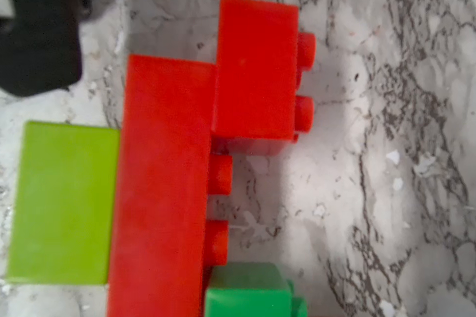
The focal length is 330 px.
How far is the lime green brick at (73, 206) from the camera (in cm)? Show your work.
Physical span ≈ 1.9 cm
Opposite edges: (15, 201), (112, 210)
Apparent span = √((112 - 15)² + (210 - 201)²) = 97 px
Depth = focal length · physical span / apparent span = 330 · 1.9 / 97 = 6.5 cm
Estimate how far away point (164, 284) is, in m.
0.071
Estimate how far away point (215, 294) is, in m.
0.071
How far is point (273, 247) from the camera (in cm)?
10.6
